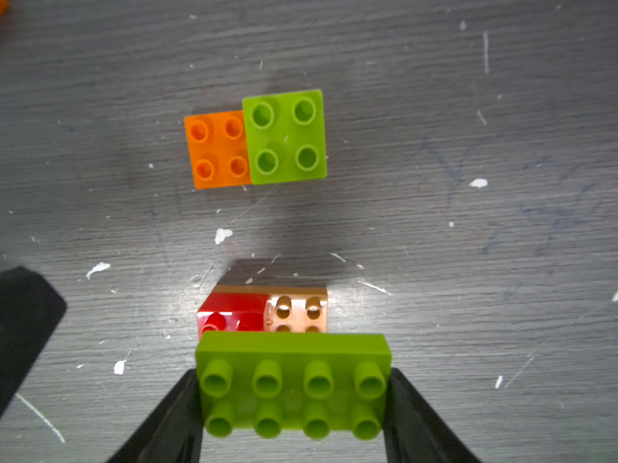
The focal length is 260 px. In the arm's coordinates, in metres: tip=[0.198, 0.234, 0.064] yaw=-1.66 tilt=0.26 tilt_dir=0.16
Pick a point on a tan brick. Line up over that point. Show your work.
Tan brick: pixel (298, 308)
Where the gripper would land: (302, 380)
Error right in the image: about -0.006 m
Error up in the image: about 0.007 m
Image right, in the arm's axes = (cos(yaw), sin(yaw)) = (cos(-1.66), sin(-1.66)) = (-0.089, -0.996)
Image up, in the arm's axes = (-sin(yaw), cos(yaw)) = (0.996, -0.089)
Move = error right * image right + error up * image up = -0.006 * (-0.089, -0.996) + 0.007 * (0.996, -0.089) = (0.008, 0.005) m
New position = tip + move = (0.198, 0.234) + (0.008, 0.005) = (0.206, 0.239) m
Length of the move = sqrt(0.008^2 + 0.005^2) = 0.009 m
Lined up already (within 0.02 m)? 0.009 < 0.02, so yes
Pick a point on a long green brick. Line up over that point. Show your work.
Long green brick: pixel (294, 373)
Where the gripper would land: (302, 380)
Error right in the image: about -0.002 m
Error up in the image: about 0.013 m
Image right, in the arm's axes = (cos(yaw), sin(yaw)) = (cos(-1.66), sin(-1.66)) = (-0.089, -0.996)
Image up, in the arm's axes = (-sin(yaw), cos(yaw)) = (0.996, -0.089)
Move = error right * image right + error up * image up = -0.002 * (-0.089, -0.996) + 0.013 * (0.996, -0.089) = (0.013, 0.001) m
New position = tip + move = (0.198, 0.234) + (0.013, 0.001) = (0.211, 0.235) m
Length of the move = sqrt(0.013^2 + 0.001^2) = 0.013 m
Lined up already (within 0.02 m)? 0.013 < 0.02, so yes
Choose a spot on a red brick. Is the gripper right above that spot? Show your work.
Red brick: pixel (231, 312)
Where the gripper would land: (302, 380)
Error right in the image: about -0.035 m
Error up in the image: about 0.011 m
Image right, in the arm's axes = (cos(yaw), sin(yaw)) = (cos(-1.66), sin(-1.66)) = (-0.089, -0.996)
Image up, in the arm's axes = (-sin(yaw), cos(yaw)) = (0.996, -0.089)
Move = error right * image right + error up * image up = -0.035 * (-0.089, -0.996) + 0.011 * (0.996, -0.089) = (0.014, 0.034) m
New position = tip + move = (0.198, 0.234) + (0.014, 0.034) = (0.212, 0.268) m
Length of the move = sqrt(0.014^2 + 0.034^2) = 0.037 m
Lined up (within 0.02 m)? 0.037 >= 0.02, so no
